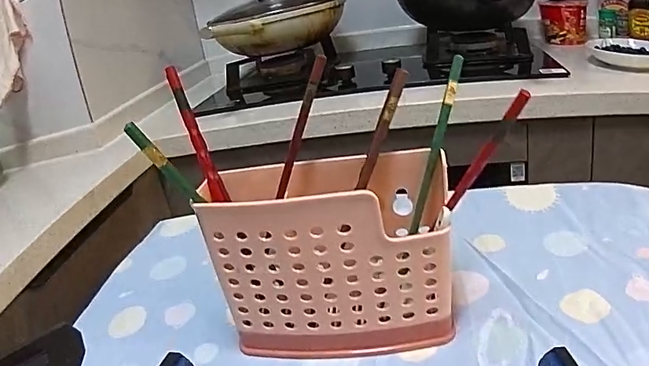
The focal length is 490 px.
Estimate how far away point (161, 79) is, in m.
1.10
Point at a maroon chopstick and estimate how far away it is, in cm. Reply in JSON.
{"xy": [318, 64], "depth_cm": 34.3}
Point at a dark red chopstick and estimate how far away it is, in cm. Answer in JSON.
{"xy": [523, 97], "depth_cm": 27.8}
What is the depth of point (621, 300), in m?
0.39
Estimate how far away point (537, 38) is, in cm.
114.2
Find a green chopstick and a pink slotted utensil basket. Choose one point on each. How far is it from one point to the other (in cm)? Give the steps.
Green chopstick: pixel (458, 61), depth ~ 34.6 cm
Pink slotted utensil basket: pixel (314, 271), depth ~ 34.8 cm
Difference across the image ~ 18.8 cm
Depth difference = 34.8 - 34.6 = 0.2 cm
Total distance = sqrt(difference across the image**2 + depth difference**2) = sqrt(18.8**2 + 0.2**2) = 18.8 cm
